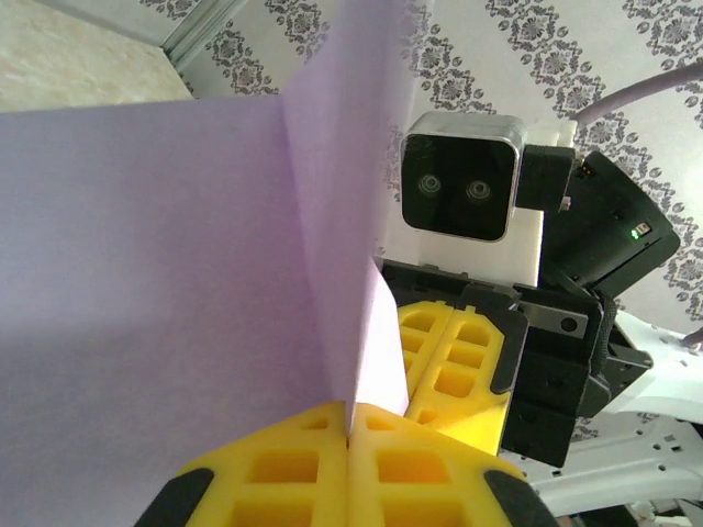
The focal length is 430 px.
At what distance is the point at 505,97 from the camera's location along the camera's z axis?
639 mm

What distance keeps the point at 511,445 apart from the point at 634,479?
0.305 metres

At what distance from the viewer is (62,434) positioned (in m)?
0.160

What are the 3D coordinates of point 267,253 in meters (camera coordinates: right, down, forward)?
(-0.032, -0.006, 0.180)

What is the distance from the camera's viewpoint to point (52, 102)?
0.441 meters

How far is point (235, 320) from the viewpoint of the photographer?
0.550 ft

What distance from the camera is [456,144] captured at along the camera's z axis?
14.9cm

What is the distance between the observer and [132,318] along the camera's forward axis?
17.7 centimetres

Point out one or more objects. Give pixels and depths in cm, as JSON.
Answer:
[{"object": "paper", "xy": [166, 275], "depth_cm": 18.4}]

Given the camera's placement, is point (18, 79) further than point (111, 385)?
Yes

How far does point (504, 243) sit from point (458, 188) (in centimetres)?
3.6

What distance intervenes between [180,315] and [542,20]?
66.5cm

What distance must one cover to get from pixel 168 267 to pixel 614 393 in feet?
0.920

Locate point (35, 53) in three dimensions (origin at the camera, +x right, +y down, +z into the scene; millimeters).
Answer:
(-332, -231, 460)

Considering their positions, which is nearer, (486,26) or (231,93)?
(486,26)

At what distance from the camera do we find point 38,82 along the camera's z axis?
442 millimetres

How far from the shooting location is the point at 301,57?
726mm

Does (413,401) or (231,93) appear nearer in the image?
(413,401)
